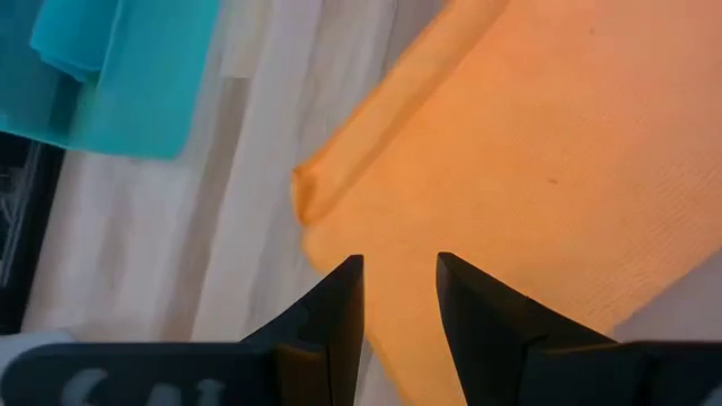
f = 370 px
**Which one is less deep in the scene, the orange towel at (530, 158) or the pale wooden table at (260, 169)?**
the orange towel

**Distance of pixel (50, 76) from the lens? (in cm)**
32.3 cm

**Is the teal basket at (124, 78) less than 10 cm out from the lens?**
no

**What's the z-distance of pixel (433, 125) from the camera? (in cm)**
19.0 cm

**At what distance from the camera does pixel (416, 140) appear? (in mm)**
193 mm

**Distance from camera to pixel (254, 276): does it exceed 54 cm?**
no

